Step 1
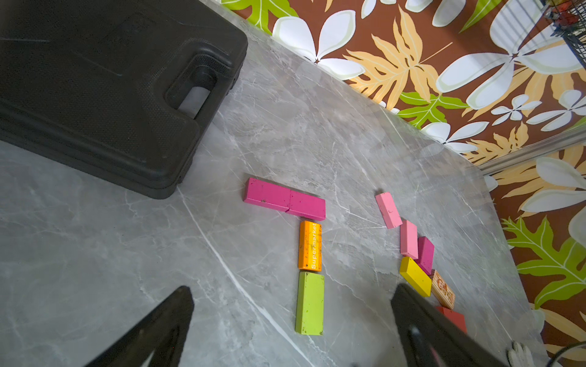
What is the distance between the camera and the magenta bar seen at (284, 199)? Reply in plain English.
In this image, the depth of the magenta bar seen at (284, 199) is roughly 27.8 centimetres.
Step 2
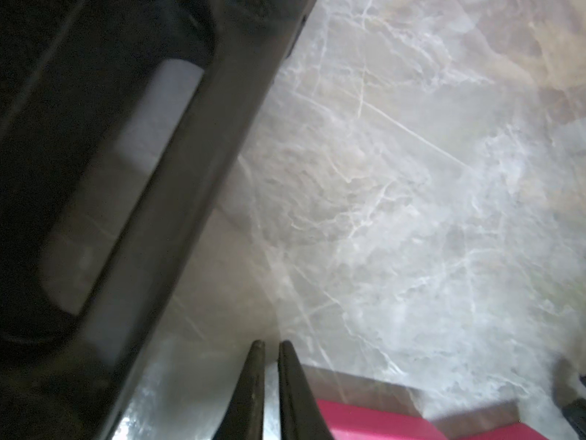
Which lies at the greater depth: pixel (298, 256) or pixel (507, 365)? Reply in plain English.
In this photo, of pixel (298, 256) and pixel (507, 365), the more distant one is pixel (507, 365).
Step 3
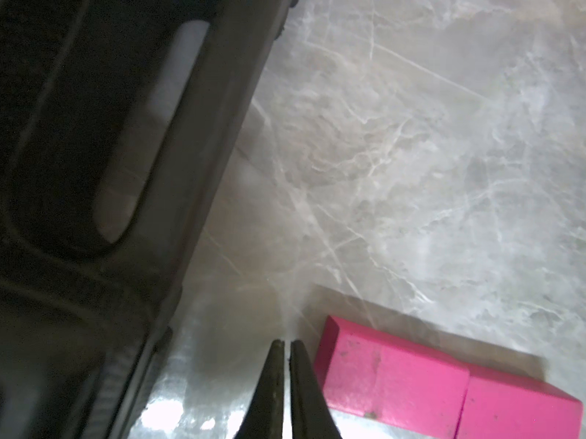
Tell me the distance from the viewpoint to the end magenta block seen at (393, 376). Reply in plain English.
The end magenta block seen at (393, 376) is at a depth of 9.9 centimetres.
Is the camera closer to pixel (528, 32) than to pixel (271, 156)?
Nope
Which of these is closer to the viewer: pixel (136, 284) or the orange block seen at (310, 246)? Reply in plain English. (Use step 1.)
Of the orange block seen at (310, 246) and pixel (136, 284), the one nearer the lens is pixel (136, 284).
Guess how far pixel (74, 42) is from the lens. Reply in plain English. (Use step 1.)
Pixel (74, 42) sits 17.3 centimetres from the camera.
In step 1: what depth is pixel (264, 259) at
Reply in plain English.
The depth of pixel (264, 259) is 25.1 centimetres.
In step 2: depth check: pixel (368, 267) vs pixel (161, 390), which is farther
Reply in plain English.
Of pixel (368, 267) and pixel (161, 390), the more remote from the camera is pixel (368, 267).
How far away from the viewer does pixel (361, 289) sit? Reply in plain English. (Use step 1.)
Looking through the camera, pixel (361, 289) is about 30.3 centimetres away.
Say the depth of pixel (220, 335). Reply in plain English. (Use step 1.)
From where the picture was taken, pixel (220, 335) is about 20.4 centimetres away.
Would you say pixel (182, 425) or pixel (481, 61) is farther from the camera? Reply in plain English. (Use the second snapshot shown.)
Of pixel (182, 425) and pixel (481, 61), the more distant from the viewpoint is pixel (481, 61).
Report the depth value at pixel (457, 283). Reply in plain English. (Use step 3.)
The camera sees pixel (457, 283) at a depth of 12.1 centimetres.
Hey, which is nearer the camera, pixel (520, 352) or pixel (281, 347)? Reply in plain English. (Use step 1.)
Between pixel (520, 352) and pixel (281, 347), the one closer to the camera is pixel (281, 347).
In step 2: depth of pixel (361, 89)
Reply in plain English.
The distance between the lens and pixel (361, 89) is 11.7 centimetres.
